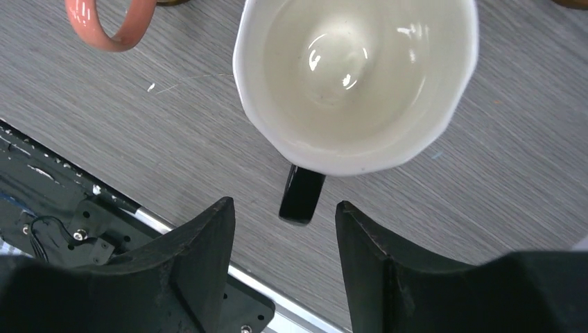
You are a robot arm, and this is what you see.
**Question:** How far into the scene is the point at (399, 134), counting from the camera?
**Answer:** 11 cm.

**Question:** What depth would a depth sensor at the camera report for the point at (78, 238)?
**Answer:** 27 cm.

**Question:** In this picture, how far from the camera is the point at (261, 302)?
**Answer:** 28 cm.

**Question:** I need to know which of the point at (283, 144) and the point at (201, 116) is farther from the camera.
**Answer:** The point at (201, 116).

**Question:** The point at (15, 168) — depth?
**Answer:** 26 cm.

**Question:** How far back from the lens is the point at (166, 96)?
**Answer:** 23 cm.

